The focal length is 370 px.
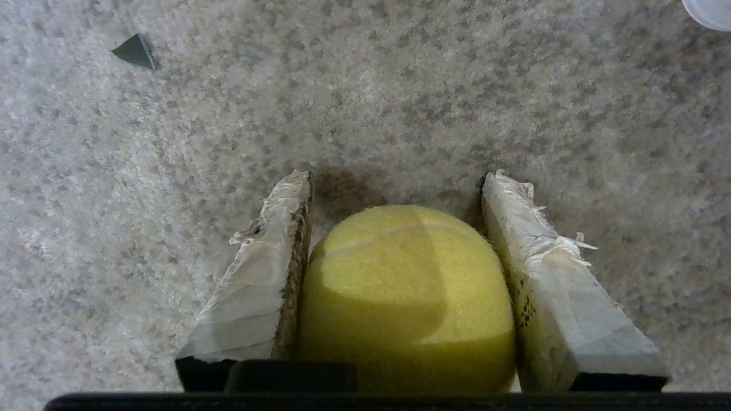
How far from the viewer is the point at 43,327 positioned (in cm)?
16.9

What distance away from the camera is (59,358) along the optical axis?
174 mm

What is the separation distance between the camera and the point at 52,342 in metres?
0.171

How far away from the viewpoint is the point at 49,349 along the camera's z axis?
0.566ft

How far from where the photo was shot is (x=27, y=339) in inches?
6.77

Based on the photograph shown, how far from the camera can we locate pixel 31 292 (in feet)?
0.536
